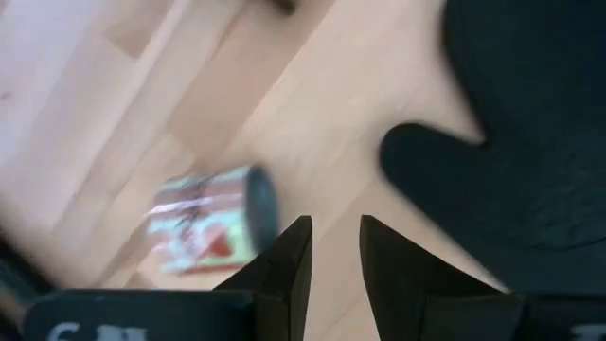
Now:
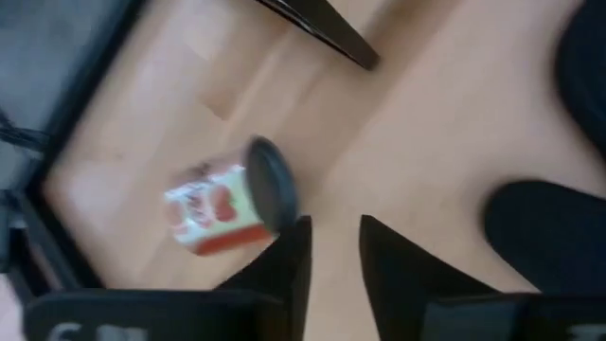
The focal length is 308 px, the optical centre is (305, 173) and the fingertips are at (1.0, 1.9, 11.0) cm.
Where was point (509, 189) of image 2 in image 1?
[397, 132]
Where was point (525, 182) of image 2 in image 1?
[407, 125]
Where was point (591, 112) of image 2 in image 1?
[464, 66]
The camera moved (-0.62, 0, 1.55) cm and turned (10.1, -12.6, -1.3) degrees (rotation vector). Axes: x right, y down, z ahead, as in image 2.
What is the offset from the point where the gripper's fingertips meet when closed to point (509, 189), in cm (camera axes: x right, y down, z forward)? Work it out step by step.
In image 1: (397, 132)
Lens distortion: small, but the parallax is too slight for a reliable depth
Estimated depth ≈ 16.1 cm
Right of the camera ≈ 10.8 cm
Down from the camera ≈ 0.9 cm
From the fingertips = (right, down, depth) − fingertips = (10.8, 0.9, 16.1) − (1.0, 1.9, 11.0) = (9.8, -1.0, 5.1) cm
Would closing now pinch that exact spot? no
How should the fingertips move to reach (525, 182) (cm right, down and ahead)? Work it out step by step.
In image 1: (407, 125)
Lens distortion: small, but the parallax is too slight for a reliable depth
Estimated depth ≈ 16.1 cm
Right of the camera ≈ 11.7 cm
Down from the camera ≈ 0.5 cm
From the fingertips = (right, down, depth) − fingertips = (11.7, 0.5, 16.1) − (1.0, 1.9, 11.0) = (10.7, -1.4, 5.1) cm
Would closing now pinch that exact spot? no
